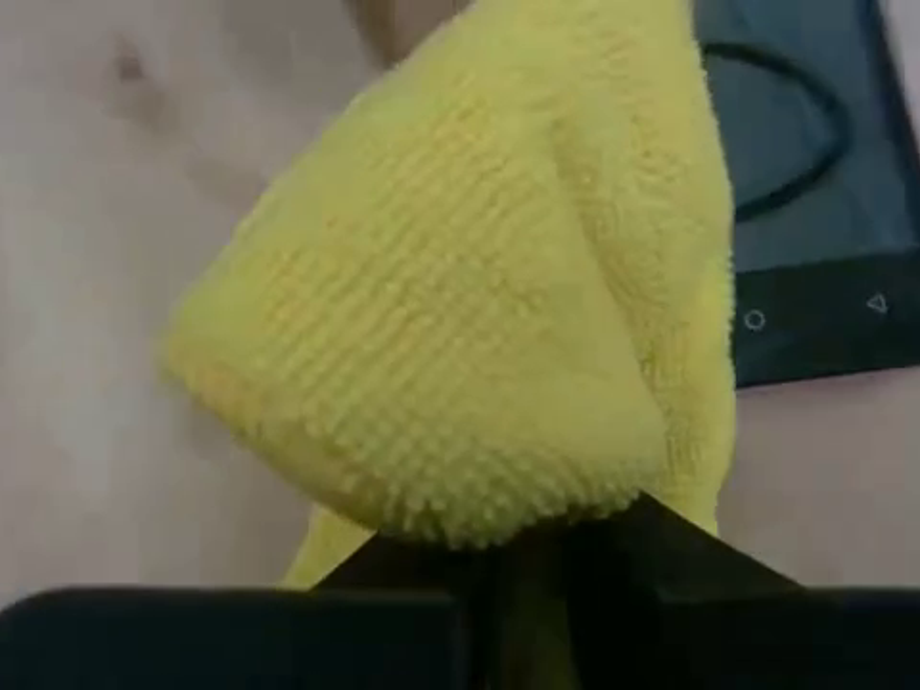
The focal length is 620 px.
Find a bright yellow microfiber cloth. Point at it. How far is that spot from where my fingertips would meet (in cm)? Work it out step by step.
Where the fingertips would meet: at (507, 454), depth ~ 10.9 cm
Bright yellow microfiber cloth: at (451, 334), depth ~ 7.2 cm
Forward = object depth - fingertip depth = 7.2 - 10.9 = -3.7 cm
Right of the fingertips ~ -1.0 cm
Down from the fingertips ~ -2.0 cm
Distance = sqrt(forward**2 + right**2 + down**2) = sqrt((-3.7)**2 + (-1.0)**2 + (-2.0)**2) = 4.3 cm
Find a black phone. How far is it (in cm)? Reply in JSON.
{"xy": [848, 309], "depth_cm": 11.6}
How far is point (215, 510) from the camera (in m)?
0.119
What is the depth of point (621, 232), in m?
0.083
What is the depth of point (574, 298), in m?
0.078
